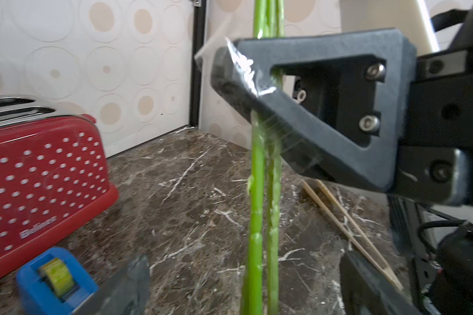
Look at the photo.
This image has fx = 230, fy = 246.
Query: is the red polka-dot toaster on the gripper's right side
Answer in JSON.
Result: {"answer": false}
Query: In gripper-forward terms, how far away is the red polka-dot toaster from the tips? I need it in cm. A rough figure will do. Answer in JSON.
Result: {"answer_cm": 18}
